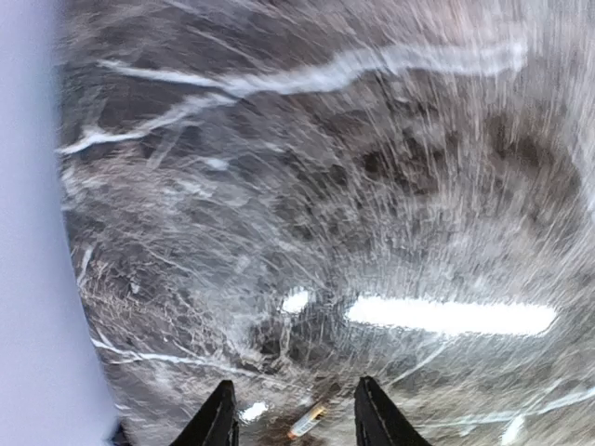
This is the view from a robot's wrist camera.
For the battery at (307, 423) versus the surface at (306, 306), closer to the camera is the surface at (306, 306).
Straight-line distance, the battery at (307, 423) to the surface at (251, 150): 0.191 m.
The distance between the lens and the surface at (508, 194) is 0.126 m.
Along the camera's viewing axis, the surface at (530, 52) is 0.102 m out.
Between the surface at (485, 336) and the surface at (508, 194), the distance is 0.083 m.
From the surface at (217, 432) to the surface at (491, 46) it is 0.174 m.
Comparing the surface at (485, 336) and the surface at (491, 46), the more distant object is the surface at (485, 336).
The surface at (217, 432) is at a depth of 0.066 m.
